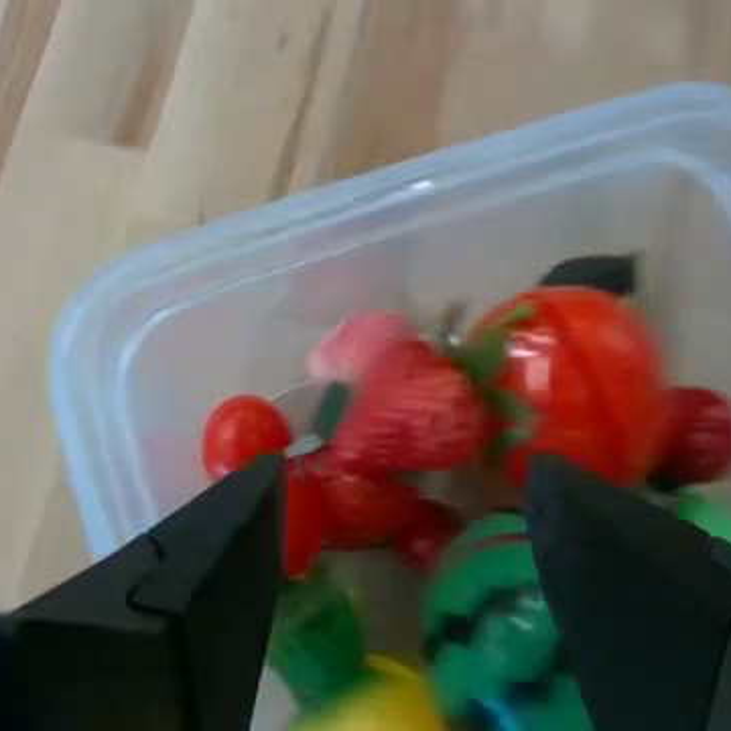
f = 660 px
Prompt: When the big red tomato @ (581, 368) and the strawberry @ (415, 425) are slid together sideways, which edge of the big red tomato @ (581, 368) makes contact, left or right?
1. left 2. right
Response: 1.

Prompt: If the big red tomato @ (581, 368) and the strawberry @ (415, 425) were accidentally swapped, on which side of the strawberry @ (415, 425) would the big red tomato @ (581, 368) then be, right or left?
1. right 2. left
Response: 2.

